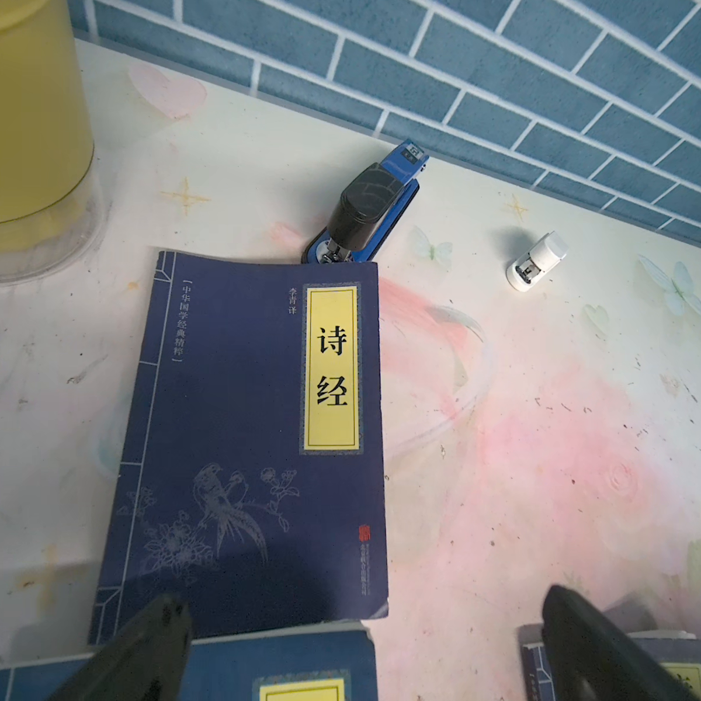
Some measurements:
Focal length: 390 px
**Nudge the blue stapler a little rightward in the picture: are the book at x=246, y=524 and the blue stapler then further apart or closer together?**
Further apart

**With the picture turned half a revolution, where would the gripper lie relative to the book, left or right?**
Left

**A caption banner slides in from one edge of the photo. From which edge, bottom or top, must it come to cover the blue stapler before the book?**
Top

